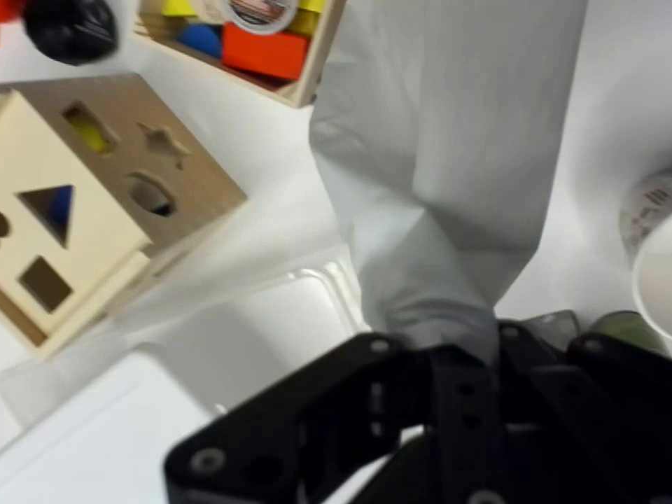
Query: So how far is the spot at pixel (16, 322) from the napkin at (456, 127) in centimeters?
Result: Straight line: 36.2 centimetres.
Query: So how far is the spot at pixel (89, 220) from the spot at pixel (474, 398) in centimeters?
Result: approx 30.5 centimetres
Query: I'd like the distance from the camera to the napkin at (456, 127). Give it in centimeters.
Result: Its depth is about 14.3 centimetres.
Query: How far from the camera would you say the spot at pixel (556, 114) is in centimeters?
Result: It's 14.3 centimetres away.
